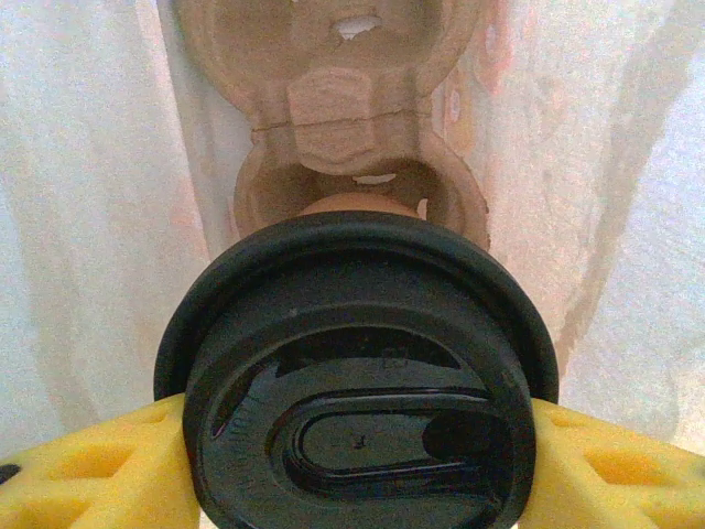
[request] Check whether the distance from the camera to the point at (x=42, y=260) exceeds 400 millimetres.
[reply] No
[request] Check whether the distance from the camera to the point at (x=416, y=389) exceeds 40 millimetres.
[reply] Yes
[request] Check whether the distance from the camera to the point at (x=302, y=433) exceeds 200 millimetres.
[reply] No
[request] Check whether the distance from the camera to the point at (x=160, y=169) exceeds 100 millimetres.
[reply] Yes
